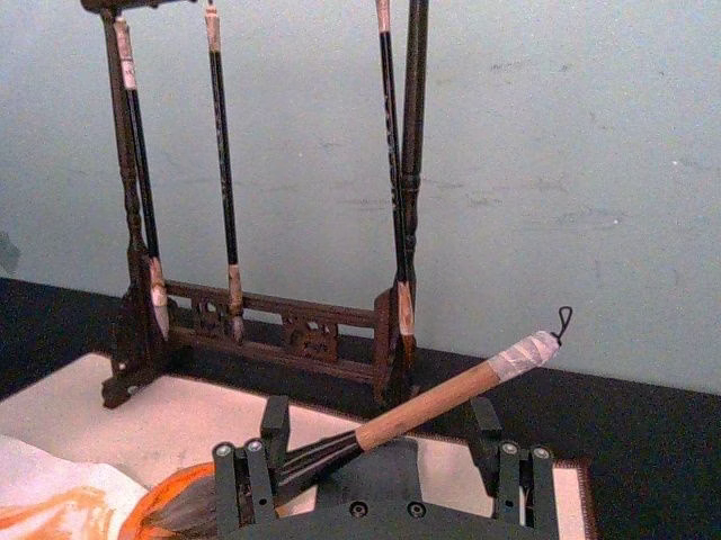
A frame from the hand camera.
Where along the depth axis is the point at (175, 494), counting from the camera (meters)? Maybe 0.29 m.
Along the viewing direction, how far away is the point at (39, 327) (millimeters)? Close to 571 mm.
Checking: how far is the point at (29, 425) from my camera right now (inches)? Its depth is about 15 in.
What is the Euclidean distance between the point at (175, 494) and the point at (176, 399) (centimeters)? Approximately 14 cm.
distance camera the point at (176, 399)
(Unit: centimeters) It's roughly 41 cm from the lens.
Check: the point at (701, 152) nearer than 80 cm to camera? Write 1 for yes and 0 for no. 1
